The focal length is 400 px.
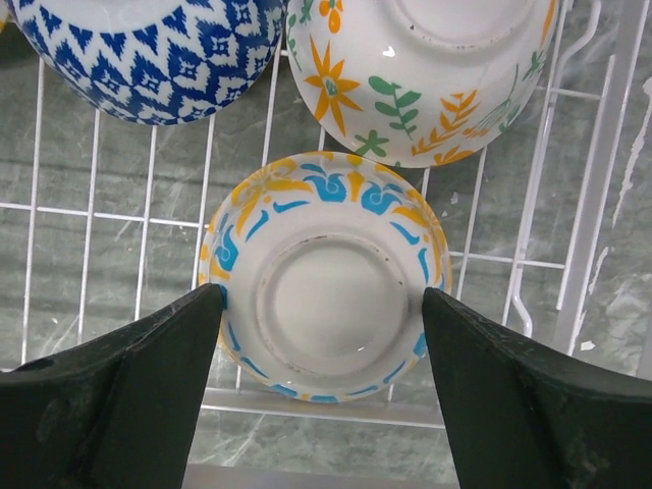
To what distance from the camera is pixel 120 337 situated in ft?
0.305

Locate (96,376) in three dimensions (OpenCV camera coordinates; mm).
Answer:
(-41, 23, 71)

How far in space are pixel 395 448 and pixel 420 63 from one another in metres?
0.226

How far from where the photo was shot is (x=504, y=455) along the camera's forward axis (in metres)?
0.082

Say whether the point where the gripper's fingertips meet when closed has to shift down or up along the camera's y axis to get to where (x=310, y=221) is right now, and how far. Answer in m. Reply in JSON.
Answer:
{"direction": "up", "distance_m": 0.028}

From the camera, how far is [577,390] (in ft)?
0.205

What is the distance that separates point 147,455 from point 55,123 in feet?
0.688

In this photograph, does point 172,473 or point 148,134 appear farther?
point 148,134

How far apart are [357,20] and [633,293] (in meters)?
0.239

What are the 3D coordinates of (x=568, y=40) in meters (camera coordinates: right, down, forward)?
(0.142, -0.120, 0.229)

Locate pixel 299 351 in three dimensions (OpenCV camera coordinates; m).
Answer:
(-0.009, 0.037, 0.142)

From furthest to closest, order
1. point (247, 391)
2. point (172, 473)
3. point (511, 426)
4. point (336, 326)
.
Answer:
point (247, 391) > point (336, 326) > point (172, 473) > point (511, 426)

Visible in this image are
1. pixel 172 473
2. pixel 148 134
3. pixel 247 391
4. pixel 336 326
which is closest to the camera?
pixel 172 473

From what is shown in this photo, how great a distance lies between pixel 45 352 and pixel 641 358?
1.224 feet

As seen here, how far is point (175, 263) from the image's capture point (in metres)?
0.235

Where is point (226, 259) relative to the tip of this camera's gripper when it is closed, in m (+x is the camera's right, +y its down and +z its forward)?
(-0.038, -0.014, 0.001)

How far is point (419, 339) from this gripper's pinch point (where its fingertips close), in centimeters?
3.9

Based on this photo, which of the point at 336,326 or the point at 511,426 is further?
the point at 336,326

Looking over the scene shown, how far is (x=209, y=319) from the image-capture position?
0.136 metres

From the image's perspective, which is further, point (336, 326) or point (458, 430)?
point (336, 326)

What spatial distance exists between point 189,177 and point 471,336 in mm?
183

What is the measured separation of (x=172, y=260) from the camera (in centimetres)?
23.5

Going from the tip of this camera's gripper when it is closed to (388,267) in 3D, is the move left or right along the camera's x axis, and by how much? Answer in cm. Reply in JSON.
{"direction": "right", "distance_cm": 2.1}

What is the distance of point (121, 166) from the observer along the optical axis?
22.7 centimetres

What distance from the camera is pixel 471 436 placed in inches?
3.97

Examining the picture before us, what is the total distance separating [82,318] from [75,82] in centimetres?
14.0

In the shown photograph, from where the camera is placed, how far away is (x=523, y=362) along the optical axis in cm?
8.1
